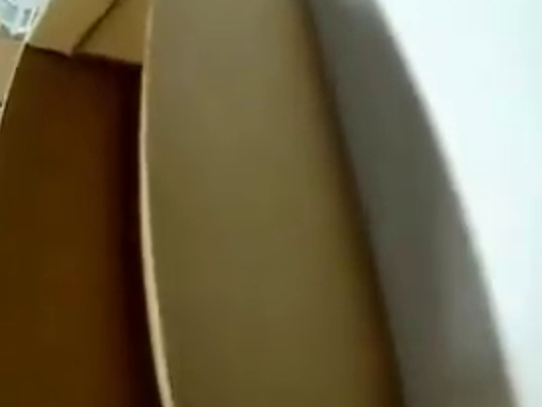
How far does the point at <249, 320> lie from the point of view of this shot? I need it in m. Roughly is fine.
0.08 m
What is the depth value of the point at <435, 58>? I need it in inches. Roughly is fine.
6 in
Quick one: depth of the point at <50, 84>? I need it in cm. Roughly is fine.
24 cm
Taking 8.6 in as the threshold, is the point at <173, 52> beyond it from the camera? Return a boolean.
false
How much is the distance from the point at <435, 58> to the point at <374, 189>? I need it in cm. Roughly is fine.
6 cm
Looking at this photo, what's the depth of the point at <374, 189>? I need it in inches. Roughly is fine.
6 in
